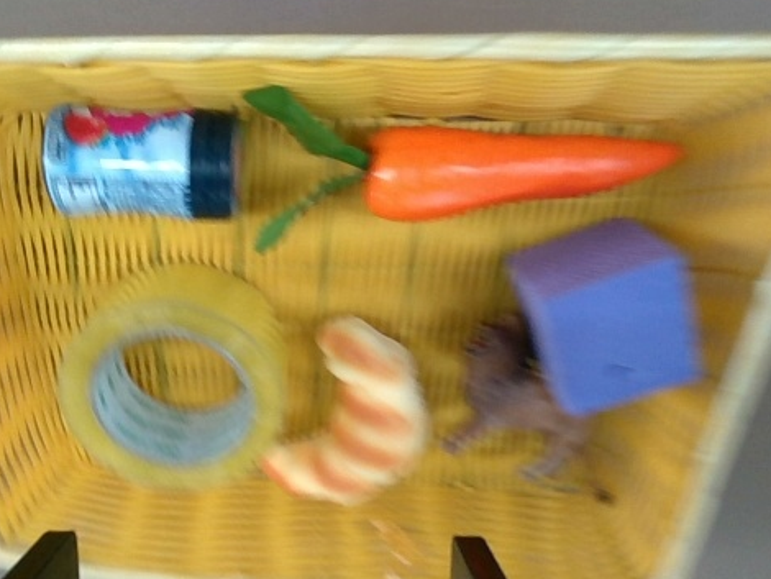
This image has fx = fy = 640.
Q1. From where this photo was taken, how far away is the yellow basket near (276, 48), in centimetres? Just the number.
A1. 22.4

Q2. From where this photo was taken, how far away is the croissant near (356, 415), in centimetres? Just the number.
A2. 33.5

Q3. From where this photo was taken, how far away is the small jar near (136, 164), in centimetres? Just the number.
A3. 26.0

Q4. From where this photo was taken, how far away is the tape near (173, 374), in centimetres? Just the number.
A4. 36.7

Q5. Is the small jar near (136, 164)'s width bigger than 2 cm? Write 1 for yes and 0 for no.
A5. 1

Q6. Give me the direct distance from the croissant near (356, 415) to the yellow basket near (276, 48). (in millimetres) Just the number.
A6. 188

